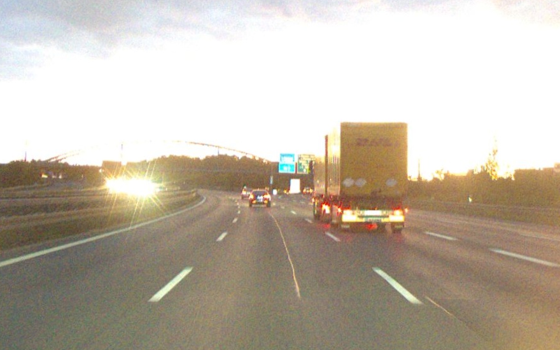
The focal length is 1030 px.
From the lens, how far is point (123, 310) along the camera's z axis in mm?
13473

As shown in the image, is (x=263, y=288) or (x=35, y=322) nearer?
(x=35, y=322)

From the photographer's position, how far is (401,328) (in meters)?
11.5

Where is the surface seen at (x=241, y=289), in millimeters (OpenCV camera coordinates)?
(-605, 1706, 16112)

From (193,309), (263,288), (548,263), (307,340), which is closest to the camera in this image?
(307,340)

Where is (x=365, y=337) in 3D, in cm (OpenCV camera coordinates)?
(91, 164, 1084)

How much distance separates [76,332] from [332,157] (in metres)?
31.8

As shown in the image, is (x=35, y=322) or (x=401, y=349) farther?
(x=35, y=322)

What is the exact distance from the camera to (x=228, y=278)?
1807 centimetres

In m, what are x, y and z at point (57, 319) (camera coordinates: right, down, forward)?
(-2.66, 1.65, 12.29)

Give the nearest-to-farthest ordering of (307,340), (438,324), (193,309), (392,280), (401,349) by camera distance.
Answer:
(401,349) < (307,340) < (438,324) < (193,309) < (392,280)

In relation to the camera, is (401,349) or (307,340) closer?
(401,349)

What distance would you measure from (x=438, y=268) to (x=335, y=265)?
7.28ft

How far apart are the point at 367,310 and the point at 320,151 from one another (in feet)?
124

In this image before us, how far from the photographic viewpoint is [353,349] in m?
10.1

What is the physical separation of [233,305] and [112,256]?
10.8m

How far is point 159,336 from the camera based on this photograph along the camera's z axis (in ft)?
35.7

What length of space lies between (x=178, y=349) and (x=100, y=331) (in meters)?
1.66

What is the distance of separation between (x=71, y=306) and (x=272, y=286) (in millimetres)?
3962

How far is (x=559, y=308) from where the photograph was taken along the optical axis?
13.2m

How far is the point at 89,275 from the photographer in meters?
18.8

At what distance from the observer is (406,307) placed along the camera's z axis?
1360 centimetres

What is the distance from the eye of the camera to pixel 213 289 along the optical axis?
16010 millimetres
